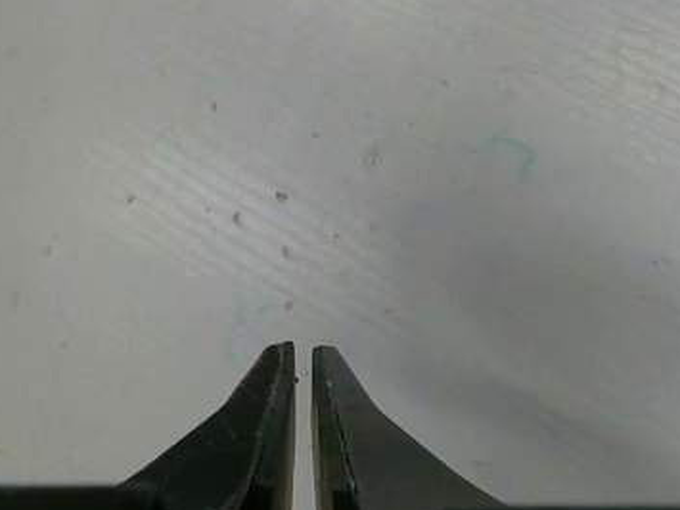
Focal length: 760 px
Q: Tell me how far it is between pixel (443,357) and pixel (336,463). Report lengths in millimetres. No need to be exact.
A: 124 mm
Q: I'm trying to tell which is farther from the camera, pixel (585,497) or pixel (336,463).
A: pixel (585,497)
Q: In terms of distance from the camera, does pixel (558,211) exceed pixel (133,441)?
A: no
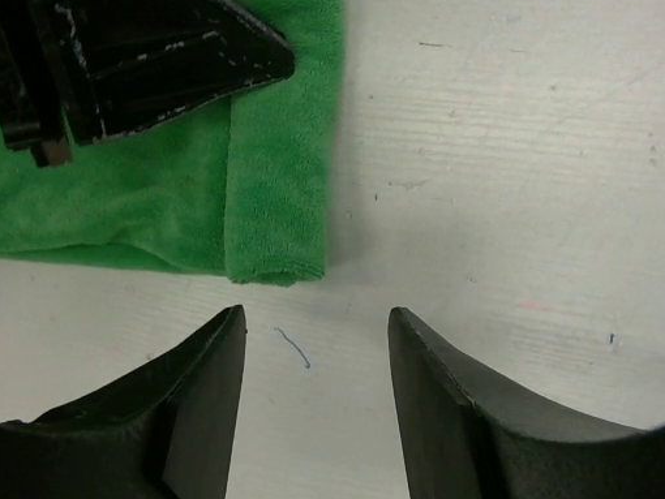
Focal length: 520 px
Q: Tell me how far it is between pixel (506,14) and pixel (342,347). Report lengths in millimetres. No need to be exact.
A: 157 mm
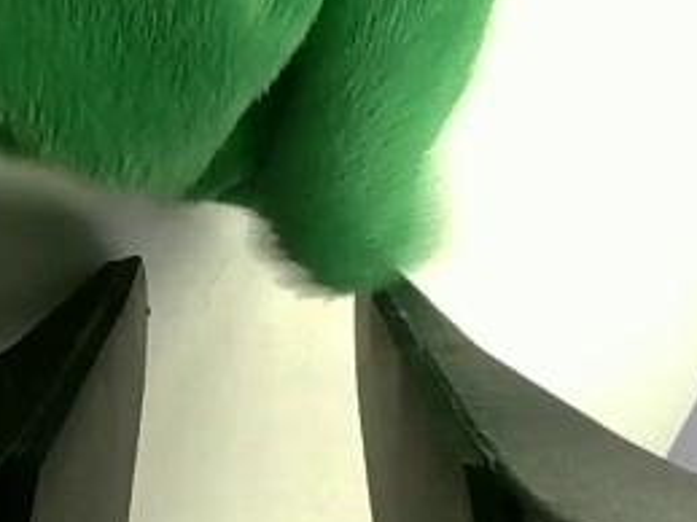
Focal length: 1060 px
Q: Tell me how far it is between pixel (458,160) and pixel (100,488). Report lengths in millimetres. No need to be exact.
A: 124 mm
